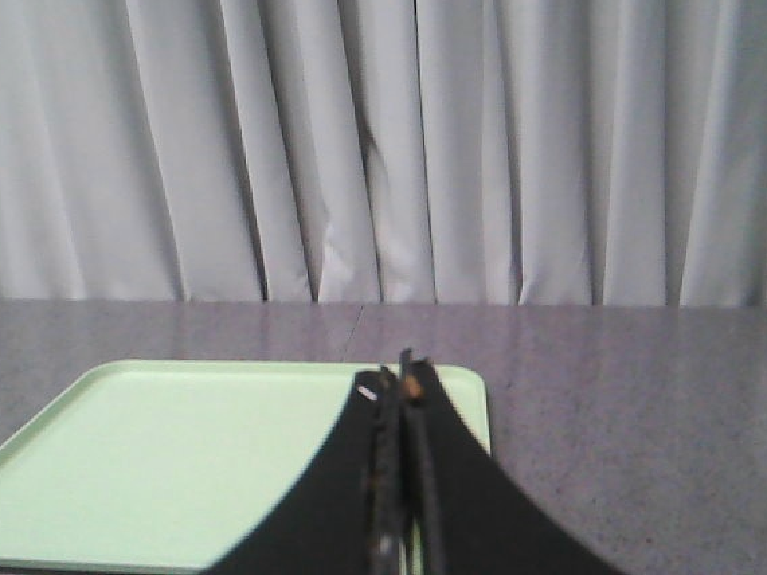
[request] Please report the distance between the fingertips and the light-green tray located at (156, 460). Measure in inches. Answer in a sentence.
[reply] It's 17.6 inches.
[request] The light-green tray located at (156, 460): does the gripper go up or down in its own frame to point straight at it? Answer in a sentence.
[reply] Move down.
